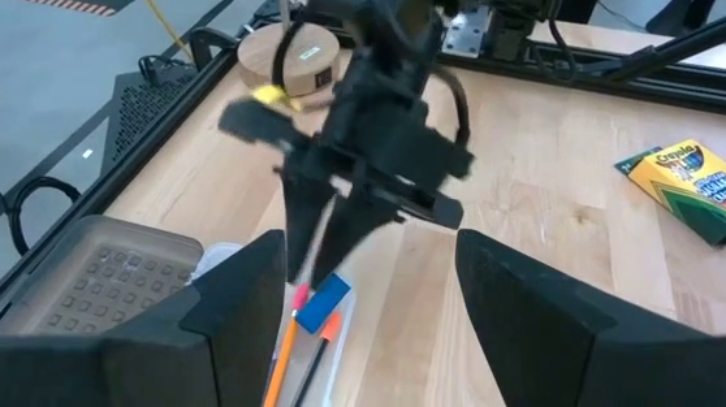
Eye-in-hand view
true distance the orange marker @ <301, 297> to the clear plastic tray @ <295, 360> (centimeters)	4.9
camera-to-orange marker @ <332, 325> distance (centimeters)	34.2
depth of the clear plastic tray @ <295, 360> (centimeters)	32.9
